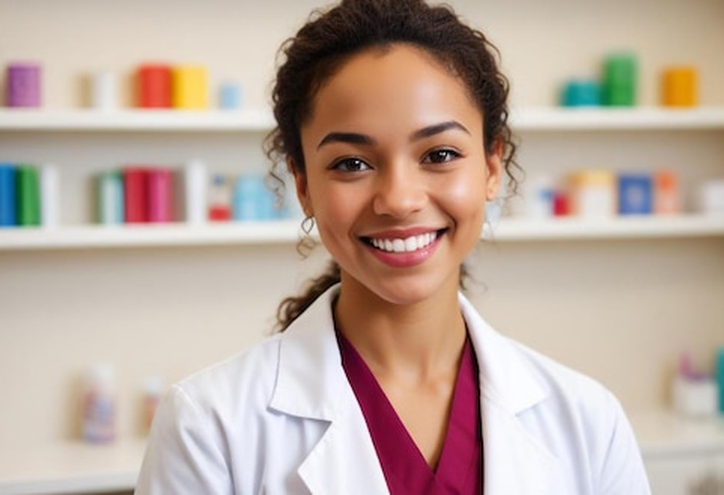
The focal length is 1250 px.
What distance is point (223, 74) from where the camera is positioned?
3.35m

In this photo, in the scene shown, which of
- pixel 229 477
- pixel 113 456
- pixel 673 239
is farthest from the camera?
pixel 673 239

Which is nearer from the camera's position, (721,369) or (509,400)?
(509,400)

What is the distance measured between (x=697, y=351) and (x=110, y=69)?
1884 millimetres

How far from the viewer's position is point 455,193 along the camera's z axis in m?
1.38

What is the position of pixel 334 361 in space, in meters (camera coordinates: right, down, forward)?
(-0.03, 0.13, 1.47)

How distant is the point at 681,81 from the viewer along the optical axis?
3558 millimetres

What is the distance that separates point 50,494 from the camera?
282cm

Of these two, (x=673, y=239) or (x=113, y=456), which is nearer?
(x=113, y=456)

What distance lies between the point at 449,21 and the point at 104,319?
2.04m

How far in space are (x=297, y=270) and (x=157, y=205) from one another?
0.45 metres

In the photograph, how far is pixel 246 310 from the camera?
340 cm

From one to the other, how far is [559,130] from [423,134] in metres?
2.27

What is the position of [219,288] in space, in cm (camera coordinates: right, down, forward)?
(-38, 11, 338)

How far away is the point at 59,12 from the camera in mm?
3226

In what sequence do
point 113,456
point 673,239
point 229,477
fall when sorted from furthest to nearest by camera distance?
1. point 673,239
2. point 113,456
3. point 229,477

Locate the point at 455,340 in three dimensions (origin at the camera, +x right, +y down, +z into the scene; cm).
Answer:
(12, 12, 154)

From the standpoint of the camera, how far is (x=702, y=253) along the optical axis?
12.2 ft

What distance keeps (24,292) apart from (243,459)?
79.4 inches

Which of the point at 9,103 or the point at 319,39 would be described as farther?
the point at 9,103

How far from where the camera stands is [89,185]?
3.26 meters

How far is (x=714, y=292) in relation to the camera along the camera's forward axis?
147 inches

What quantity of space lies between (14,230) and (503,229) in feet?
4.10
